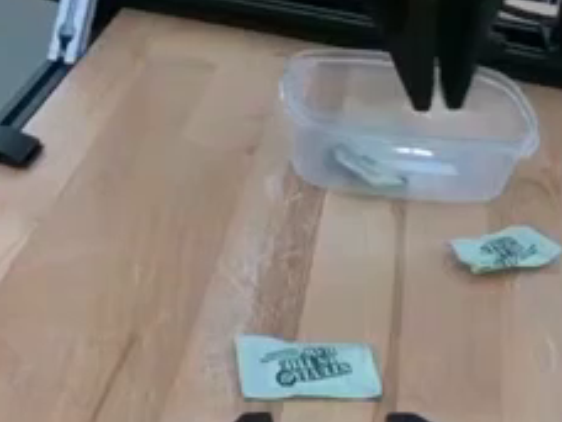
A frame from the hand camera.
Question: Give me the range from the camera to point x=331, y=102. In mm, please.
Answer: 517

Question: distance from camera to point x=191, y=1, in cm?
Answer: 62.6

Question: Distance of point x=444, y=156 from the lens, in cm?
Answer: 45.9

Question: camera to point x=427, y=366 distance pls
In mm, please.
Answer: 356

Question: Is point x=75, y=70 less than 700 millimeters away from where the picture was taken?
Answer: Yep

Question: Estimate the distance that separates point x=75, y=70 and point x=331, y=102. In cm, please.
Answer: 17.1

